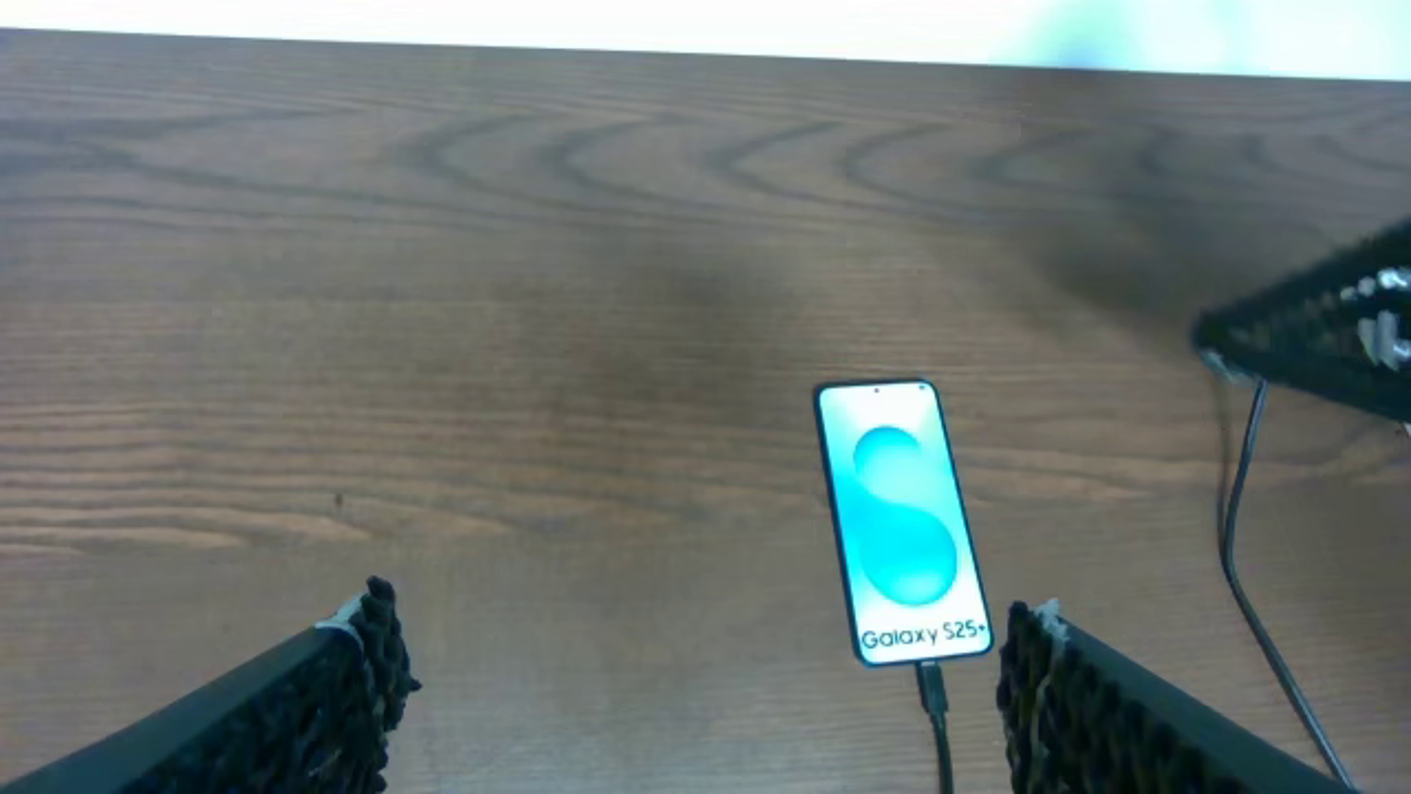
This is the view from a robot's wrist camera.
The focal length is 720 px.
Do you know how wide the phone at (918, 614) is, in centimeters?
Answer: 7.4 cm.
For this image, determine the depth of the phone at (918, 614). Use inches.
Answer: 14.9 in.
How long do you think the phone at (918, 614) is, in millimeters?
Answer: 156 mm.
